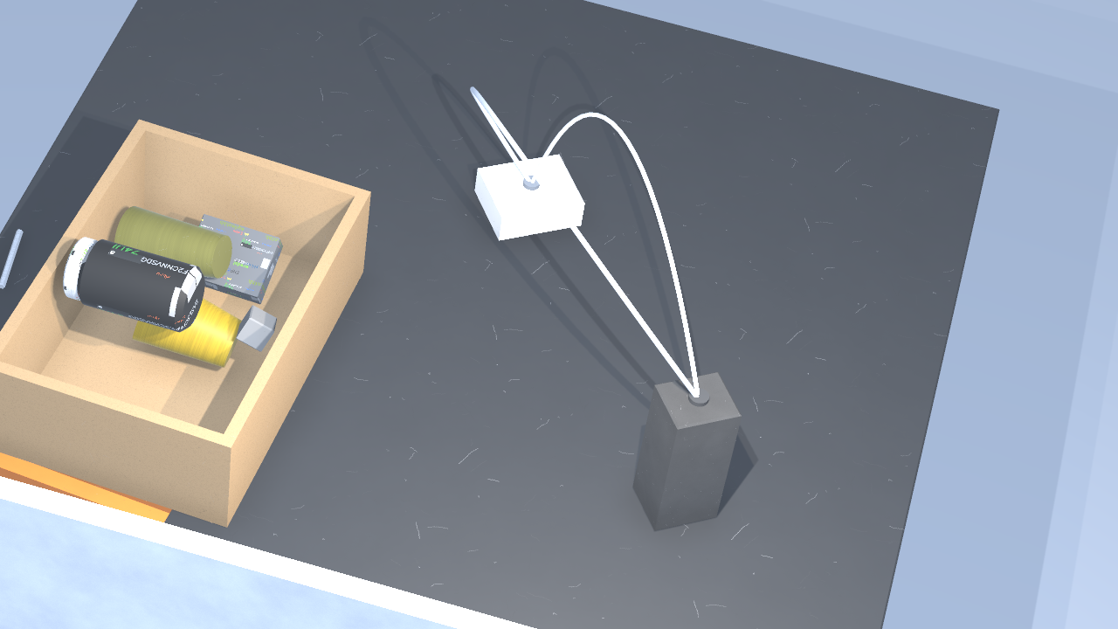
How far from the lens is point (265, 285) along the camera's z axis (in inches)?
114.84

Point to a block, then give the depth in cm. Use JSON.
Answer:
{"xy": [256, 328], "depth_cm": 279.1}

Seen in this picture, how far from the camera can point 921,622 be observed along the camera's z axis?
3549 mm

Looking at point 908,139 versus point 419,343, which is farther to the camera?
point 908,139

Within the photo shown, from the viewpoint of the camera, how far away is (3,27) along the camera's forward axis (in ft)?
13.489

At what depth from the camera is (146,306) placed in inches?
107.65

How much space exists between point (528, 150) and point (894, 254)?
0.426 metres

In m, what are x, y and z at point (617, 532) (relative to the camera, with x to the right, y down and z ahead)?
(0.059, 0.217, 2.776)

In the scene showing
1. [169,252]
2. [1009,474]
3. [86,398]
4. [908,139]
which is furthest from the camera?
[1009,474]

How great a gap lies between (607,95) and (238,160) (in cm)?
51.1

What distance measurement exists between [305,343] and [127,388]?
0.614 feet

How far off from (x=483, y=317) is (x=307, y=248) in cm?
20.2

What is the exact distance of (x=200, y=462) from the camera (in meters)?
2.664

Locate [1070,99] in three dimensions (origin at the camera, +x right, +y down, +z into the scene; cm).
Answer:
(78.7, -33.1, 428.7)

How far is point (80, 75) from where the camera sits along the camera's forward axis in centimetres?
406.0

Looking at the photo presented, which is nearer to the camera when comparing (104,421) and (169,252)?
(104,421)

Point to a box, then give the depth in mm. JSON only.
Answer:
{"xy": [244, 259], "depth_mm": 2912}

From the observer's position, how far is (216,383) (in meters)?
2.843

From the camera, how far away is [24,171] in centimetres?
391.2
